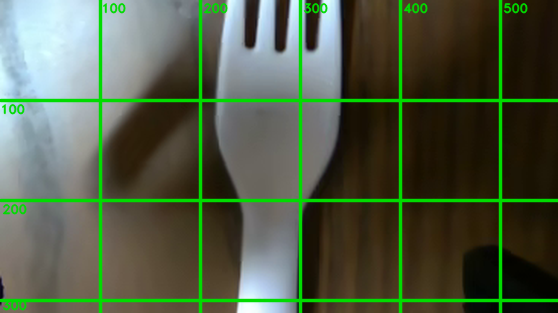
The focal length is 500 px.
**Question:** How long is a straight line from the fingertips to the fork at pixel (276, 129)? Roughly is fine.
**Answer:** 3cm.

